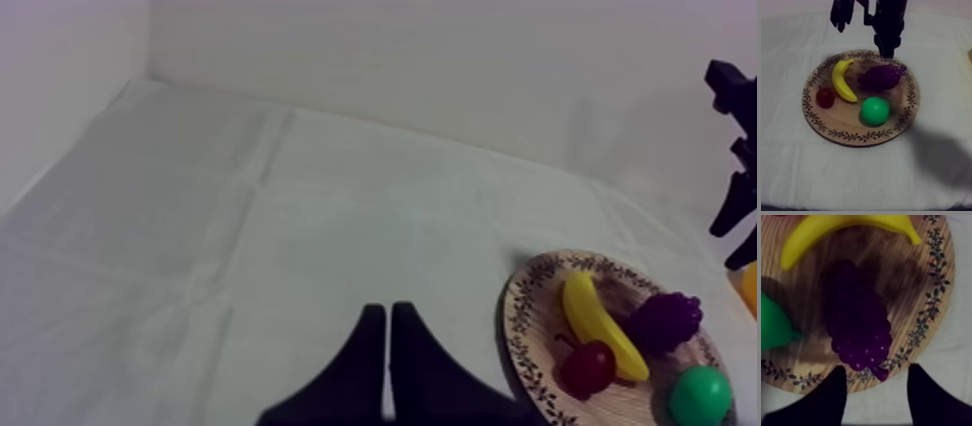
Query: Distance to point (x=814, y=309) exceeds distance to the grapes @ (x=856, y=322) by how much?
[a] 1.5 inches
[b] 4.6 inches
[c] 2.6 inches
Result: a
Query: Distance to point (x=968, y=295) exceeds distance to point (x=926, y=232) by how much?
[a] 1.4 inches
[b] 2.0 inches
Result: a
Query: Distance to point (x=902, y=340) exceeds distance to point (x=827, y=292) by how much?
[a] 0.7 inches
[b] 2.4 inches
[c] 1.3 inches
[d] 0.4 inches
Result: c
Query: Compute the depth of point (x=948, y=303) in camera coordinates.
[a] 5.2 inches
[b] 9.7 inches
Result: b
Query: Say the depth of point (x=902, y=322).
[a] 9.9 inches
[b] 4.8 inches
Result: a
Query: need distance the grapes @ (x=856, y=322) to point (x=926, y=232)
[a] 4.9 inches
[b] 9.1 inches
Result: a
